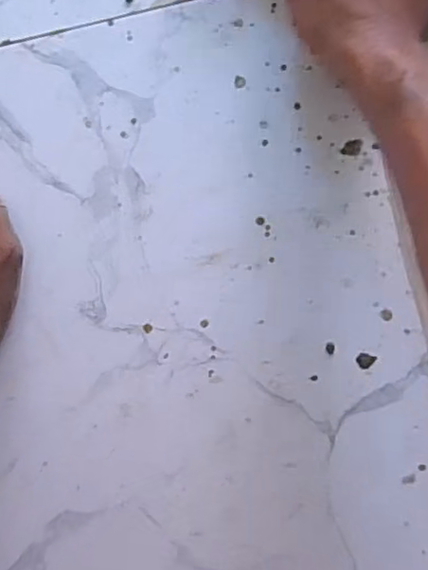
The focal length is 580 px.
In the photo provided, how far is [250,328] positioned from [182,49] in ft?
0.645

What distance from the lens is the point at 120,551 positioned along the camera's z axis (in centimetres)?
41.3

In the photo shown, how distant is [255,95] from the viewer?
392 mm

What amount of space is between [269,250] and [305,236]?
0.026 m

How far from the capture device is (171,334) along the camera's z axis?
15.88 inches

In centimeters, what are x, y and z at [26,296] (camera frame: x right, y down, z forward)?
(-13.2, 0.8, 39.2)

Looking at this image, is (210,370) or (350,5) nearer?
(350,5)

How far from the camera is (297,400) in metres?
0.412

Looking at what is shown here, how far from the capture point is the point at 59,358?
15.69 inches

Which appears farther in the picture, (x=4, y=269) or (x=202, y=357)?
(x=202, y=357)

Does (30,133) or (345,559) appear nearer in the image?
(30,133)

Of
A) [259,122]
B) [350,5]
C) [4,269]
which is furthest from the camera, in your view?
[259,122]

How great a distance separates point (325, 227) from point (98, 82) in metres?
0.185

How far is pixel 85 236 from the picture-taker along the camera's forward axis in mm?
392

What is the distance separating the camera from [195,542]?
0.418 meters

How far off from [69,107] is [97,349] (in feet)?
0.559

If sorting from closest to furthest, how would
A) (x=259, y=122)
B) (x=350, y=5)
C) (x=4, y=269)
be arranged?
(x=350, y=5)
(x=4, y=269)
(x=259, y=122)

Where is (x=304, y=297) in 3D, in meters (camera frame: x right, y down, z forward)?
(0.060, 0.008, 0.409)

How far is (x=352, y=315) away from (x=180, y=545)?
200mm

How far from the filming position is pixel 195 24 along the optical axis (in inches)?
15.15

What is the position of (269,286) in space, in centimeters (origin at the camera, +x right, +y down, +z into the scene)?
(3.6, 0.0, 40.6)

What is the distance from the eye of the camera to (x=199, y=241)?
39.9cm

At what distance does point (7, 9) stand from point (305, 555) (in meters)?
0.433
